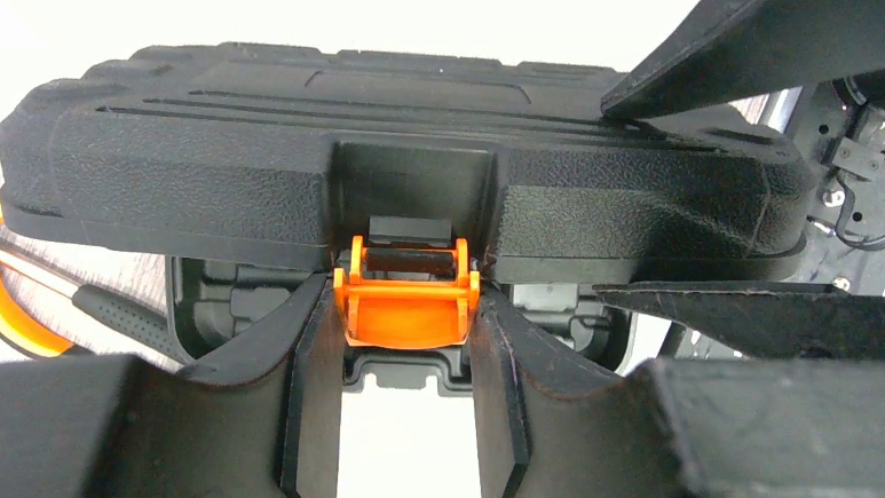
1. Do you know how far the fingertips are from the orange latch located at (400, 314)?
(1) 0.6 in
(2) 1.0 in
2
